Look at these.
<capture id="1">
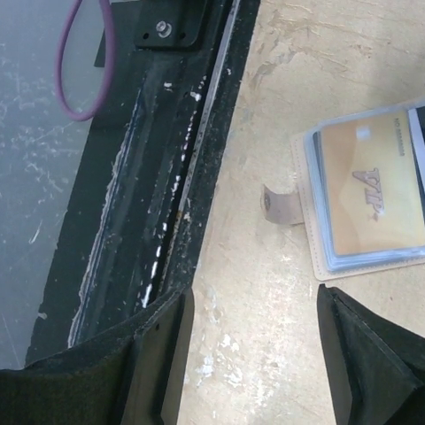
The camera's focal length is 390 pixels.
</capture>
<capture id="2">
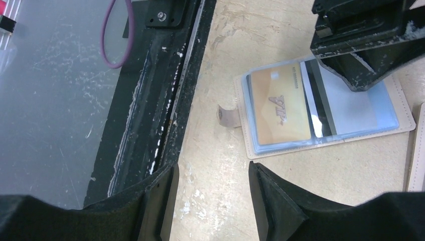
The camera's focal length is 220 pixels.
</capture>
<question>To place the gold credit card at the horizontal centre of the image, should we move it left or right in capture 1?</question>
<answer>Left.</answer>
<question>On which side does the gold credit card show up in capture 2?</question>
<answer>Right.</answer>
